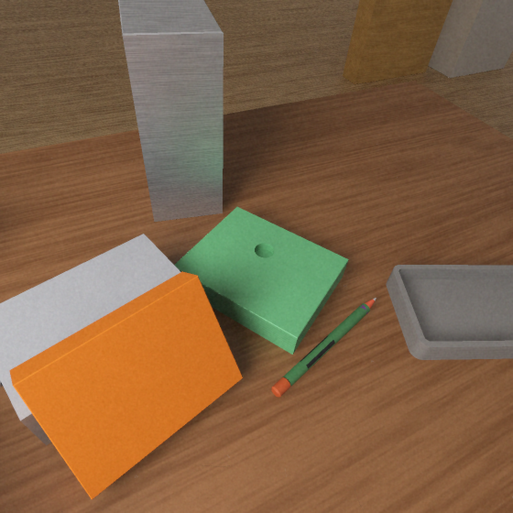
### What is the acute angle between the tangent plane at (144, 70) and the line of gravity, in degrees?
roughly 0°

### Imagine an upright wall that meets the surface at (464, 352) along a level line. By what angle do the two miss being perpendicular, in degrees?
roughly 90°

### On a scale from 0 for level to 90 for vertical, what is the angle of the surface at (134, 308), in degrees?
roughly 35°

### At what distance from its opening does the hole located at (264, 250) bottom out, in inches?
roughly 0.3 inches

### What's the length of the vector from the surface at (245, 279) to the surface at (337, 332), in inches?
roughly 3.0 inches

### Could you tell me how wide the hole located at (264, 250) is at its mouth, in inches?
roughly 0.6 inches

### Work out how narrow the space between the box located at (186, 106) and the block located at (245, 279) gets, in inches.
roughly 0.8 inches

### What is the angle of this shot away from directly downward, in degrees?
roughly 43°

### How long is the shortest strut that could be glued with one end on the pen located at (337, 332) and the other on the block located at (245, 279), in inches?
roughly 0.3 inches

